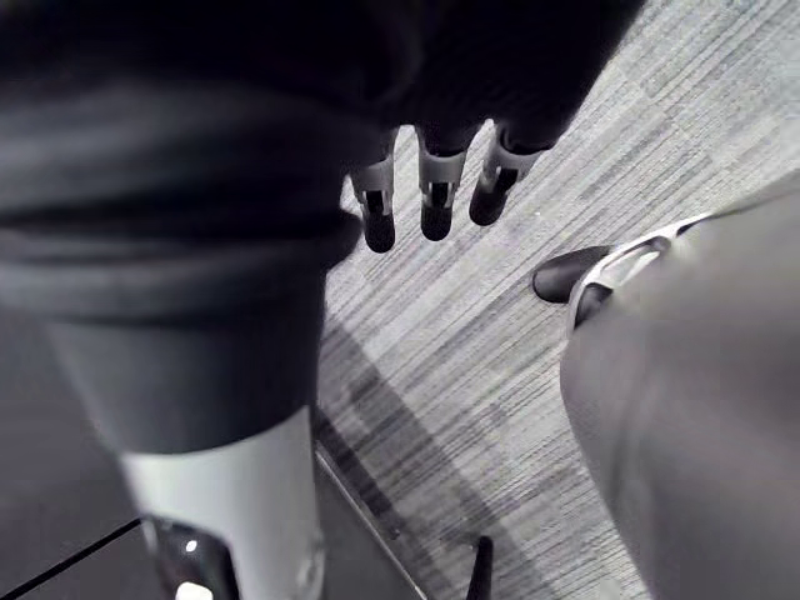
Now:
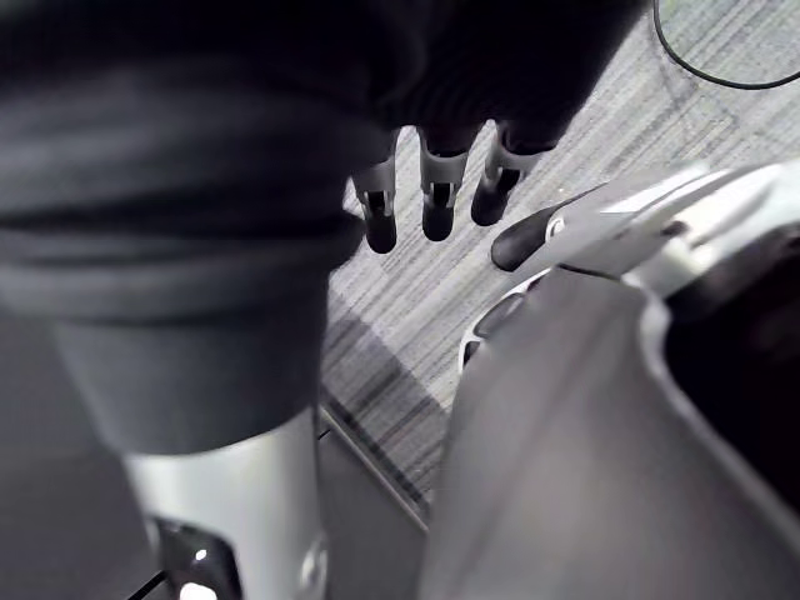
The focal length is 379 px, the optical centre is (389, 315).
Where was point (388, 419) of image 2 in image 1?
[366, 426]
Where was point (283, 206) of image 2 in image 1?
on the gripper
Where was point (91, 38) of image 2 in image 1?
on the gripper
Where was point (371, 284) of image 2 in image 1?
[357, 294]
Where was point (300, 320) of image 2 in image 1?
on the gripper
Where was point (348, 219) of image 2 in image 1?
on the gripper
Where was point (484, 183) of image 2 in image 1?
on the gripper
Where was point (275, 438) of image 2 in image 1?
on the gripper
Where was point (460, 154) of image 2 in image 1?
on the gripper
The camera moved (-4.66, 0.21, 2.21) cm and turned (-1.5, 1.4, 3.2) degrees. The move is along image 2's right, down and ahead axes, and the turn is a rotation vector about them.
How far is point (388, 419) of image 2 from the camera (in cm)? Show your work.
Match in image 1: (366, 426)
Lens distortion: small
Without the rotation = (366, 426) rotated by (1.5, -1.4, -3.2) degrees = (363, 417)
Parallax in x = 363 − 388 = -25 px
Pixels from centre = 363 − 389 = -26 px
Depth = (focal length × move right − pixels from centre × move ahead) ÷ parallax = (379 × (-4.66) − (-26) × 2.21) ÷ (-25) = (-1766.14 − (-57.46)) ÷ (-25) = -1708.68 ÷ (-25) = 68.3 cm
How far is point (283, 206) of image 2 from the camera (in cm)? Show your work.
Match in image 1: it moves with the camera, so can't triangulate
Depth by eye ≈ 5.4 cm
